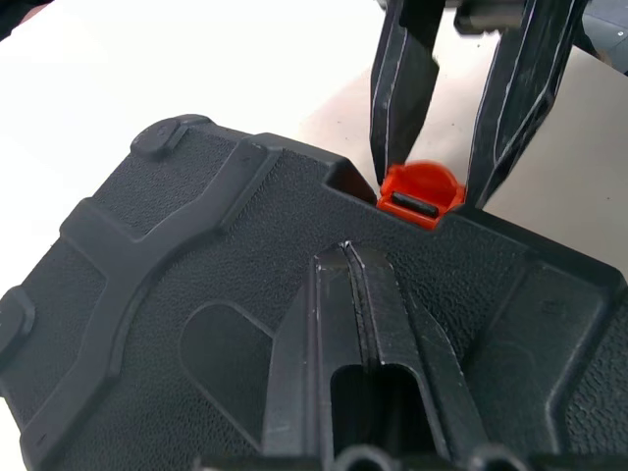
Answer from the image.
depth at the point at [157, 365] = 12.3 centimetres
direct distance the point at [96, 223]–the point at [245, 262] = 7.9 centimetres
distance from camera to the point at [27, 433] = 13.2 centimetres
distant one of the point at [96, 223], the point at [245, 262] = the point at [96, 223]
